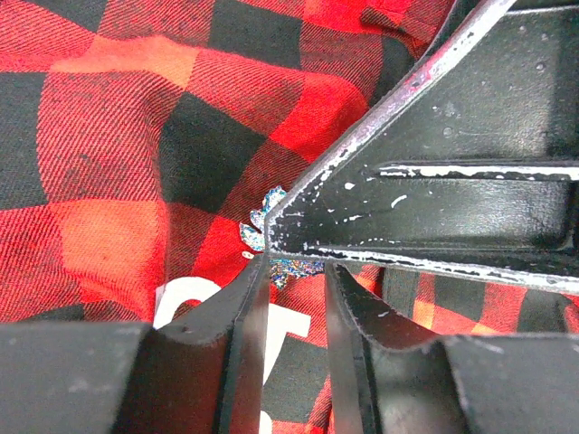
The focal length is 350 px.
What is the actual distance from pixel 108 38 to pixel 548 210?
0.146 metres

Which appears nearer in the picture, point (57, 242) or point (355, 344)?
point (355, 344)

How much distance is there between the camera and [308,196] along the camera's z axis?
0.090 meters

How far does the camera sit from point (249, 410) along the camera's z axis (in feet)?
0.277

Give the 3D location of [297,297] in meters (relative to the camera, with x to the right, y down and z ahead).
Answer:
(0.001, 0.036, 0.157)

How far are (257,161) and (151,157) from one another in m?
0.045

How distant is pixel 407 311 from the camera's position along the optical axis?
0.173m

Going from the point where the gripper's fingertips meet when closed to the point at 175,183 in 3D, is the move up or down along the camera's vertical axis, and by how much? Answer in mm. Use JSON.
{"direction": "up", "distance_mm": 31}

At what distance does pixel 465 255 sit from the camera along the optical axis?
0.084 meters

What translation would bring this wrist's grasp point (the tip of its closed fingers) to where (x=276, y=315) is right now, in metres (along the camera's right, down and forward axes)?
(-0.009, 0.022, 0.001)

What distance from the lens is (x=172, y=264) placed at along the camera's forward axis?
0.136 meters

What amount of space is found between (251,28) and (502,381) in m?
0.156

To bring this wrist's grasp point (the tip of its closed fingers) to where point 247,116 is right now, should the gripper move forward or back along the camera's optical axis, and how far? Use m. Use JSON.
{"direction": "back", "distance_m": 0.021}

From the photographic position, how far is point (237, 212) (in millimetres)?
148

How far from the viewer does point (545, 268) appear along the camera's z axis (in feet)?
0.247

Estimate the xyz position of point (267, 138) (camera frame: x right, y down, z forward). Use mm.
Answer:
(-10, -30, 137)

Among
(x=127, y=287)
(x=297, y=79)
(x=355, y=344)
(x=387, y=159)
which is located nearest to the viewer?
(x=355, y=344)

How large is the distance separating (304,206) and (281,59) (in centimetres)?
8.4

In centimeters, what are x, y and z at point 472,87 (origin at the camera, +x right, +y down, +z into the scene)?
(3.9, -2.9, 7.7)

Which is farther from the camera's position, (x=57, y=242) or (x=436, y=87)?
(x=57, y=242)

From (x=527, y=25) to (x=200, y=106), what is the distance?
0.301 ft

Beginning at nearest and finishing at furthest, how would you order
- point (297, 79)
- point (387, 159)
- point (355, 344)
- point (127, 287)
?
point (355, 344), point (387, 159), point (127, 287), point (297, 79)

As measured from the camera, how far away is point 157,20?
5.34 inches

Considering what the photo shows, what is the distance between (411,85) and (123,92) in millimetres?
77

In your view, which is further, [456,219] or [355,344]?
[456,219]

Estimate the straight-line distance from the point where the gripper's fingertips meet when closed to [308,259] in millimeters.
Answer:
54

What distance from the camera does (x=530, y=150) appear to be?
0.079 metres
